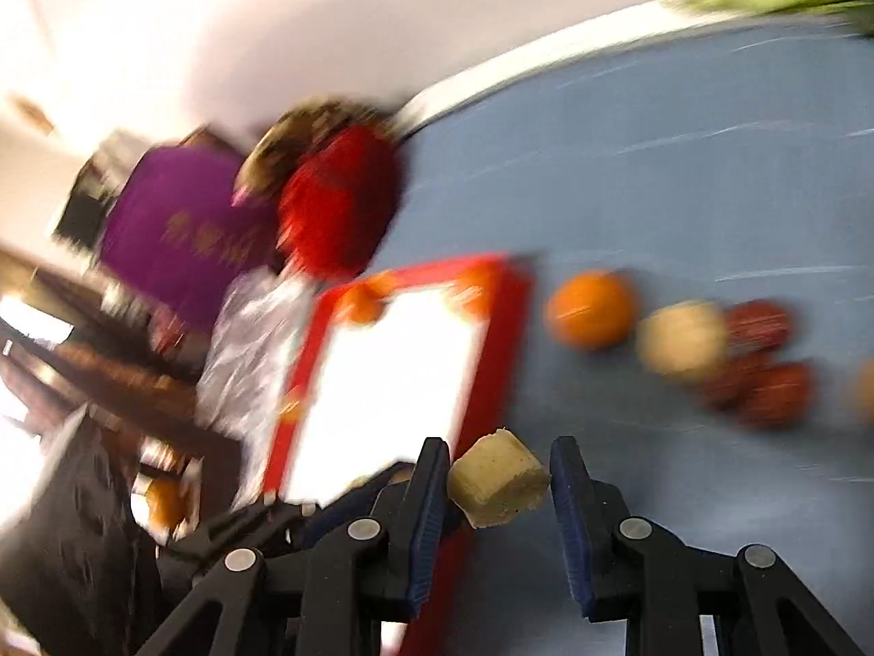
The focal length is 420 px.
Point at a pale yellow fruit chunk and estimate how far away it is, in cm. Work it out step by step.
Location: (497, 478)
Opposite edges: (462, 511), (532, 452)
Size in pixels = √((532 - 462)² + (511 - 452)²) = 92 px
Physical size ≈ 2.6 cm
Depth = focal length × physical size / size in pixels = 420 × 2.6 / 92 = 11.9 cm
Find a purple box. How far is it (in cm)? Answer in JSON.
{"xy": [178, 234], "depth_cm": 44.7}
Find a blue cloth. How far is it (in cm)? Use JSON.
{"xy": [792, 200], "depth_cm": 13.5}
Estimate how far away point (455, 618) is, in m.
0.187
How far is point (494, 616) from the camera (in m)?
0.174
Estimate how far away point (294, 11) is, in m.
0.309
